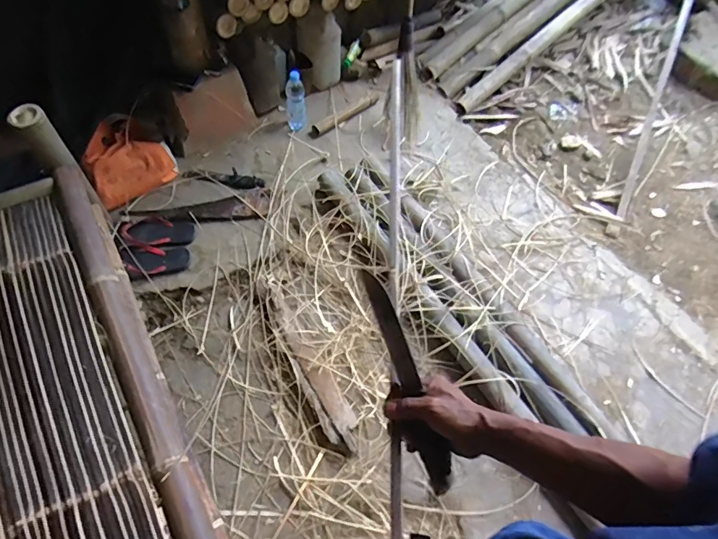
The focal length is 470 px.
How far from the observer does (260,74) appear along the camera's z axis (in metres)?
1.582

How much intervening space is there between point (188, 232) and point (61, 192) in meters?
0.374

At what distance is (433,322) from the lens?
1331 mm

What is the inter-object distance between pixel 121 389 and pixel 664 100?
6.257ft

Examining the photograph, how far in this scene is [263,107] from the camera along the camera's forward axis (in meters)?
1.665

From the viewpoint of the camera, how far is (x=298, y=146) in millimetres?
1635

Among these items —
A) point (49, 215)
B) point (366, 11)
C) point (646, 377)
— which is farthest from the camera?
point (366, 11)

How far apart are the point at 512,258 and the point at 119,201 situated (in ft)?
4.050

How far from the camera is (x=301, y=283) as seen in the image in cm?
142.9

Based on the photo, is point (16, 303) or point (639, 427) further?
point (639, 427)

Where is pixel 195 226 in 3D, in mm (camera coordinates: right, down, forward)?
(-512, -135, 1471)

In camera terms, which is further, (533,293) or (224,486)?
(533,293)

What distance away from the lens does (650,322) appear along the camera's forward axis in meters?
1.384

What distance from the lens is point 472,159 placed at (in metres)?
1.687

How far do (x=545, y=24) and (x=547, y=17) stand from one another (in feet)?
0.117

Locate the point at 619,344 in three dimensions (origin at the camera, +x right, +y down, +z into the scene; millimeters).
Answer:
(750, 215, 1354)

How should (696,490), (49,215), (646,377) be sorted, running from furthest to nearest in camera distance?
(646,377)
(49,215)
(696,490)

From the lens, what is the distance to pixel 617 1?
6.235 ft

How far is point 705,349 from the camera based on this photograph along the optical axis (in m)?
1.347

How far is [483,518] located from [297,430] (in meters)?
0.512

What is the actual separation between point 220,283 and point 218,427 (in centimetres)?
41.9

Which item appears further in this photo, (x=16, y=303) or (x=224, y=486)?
(x=224, y=486)

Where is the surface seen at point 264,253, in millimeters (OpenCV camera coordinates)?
(-296, -49, 1476)
